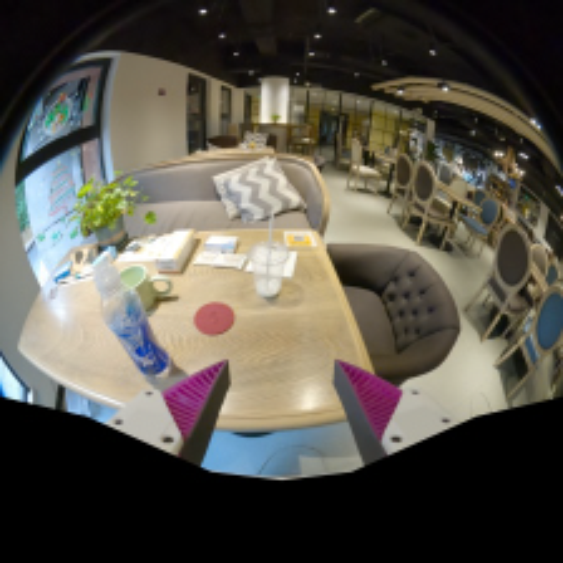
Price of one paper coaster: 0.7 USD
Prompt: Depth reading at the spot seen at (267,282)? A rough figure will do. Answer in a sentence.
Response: The camera is 19 inches from the spot seen at (267,282).

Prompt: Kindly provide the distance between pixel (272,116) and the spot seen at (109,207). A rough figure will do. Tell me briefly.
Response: Roughly 185 inches.

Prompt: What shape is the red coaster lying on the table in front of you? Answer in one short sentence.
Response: The red coaster is round.

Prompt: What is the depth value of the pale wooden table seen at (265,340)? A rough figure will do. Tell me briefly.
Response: Roughly 17 inches.

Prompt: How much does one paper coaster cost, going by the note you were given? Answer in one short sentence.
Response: One paper coaster costs 0.7 USD.

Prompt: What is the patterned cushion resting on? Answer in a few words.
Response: The grey sofa

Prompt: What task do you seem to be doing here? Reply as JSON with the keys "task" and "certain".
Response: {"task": "handling items on a café table, perhaps placing a cup on the red coaster", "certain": false}

